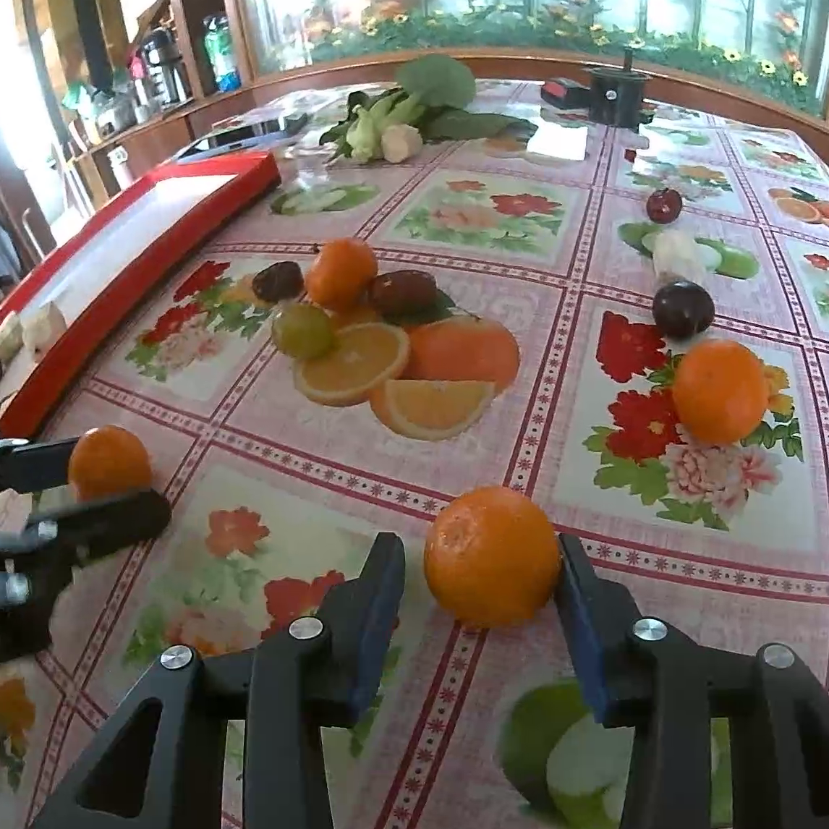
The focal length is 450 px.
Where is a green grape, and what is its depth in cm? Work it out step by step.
Position in the image: (303, 331)
Endpoints: (288, 356), (321, 308)
Apparent span = √((321 − 288)² + (356 − 308)²) = 58 px
True span ≈ 2.3 cm
Distance = focal length × true span ÷ apparent span = 450 × 2.3 ÷ 58 = 17.8 cm
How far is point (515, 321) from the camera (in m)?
0.184
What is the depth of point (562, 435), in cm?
15.1
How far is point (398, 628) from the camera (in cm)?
11.6
